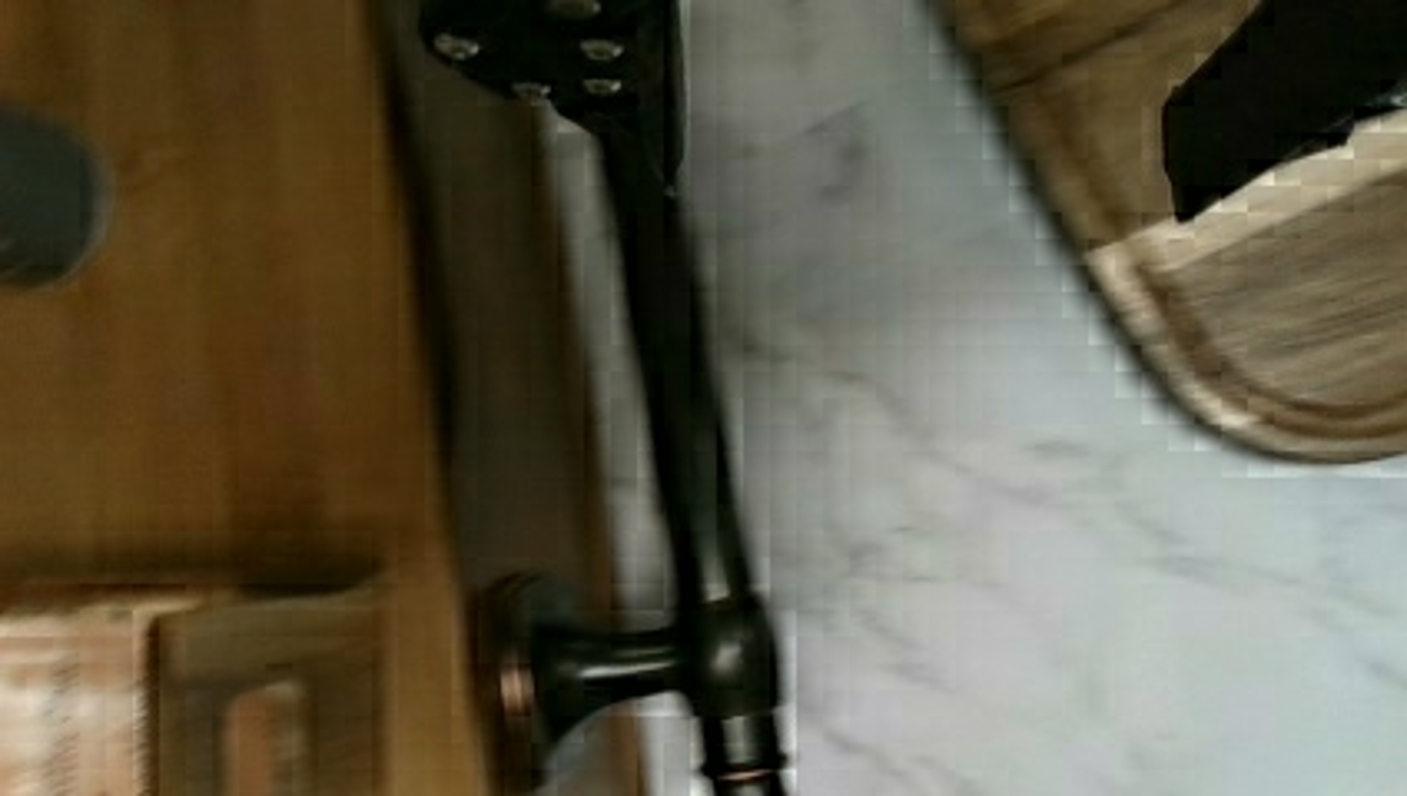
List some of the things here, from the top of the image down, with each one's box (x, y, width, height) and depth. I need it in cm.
wooden cutting board: [939, 0, 468, 461]; 30.0 cm
wooden cutting board: [0, 0, 591, 796]; 23.1 cm

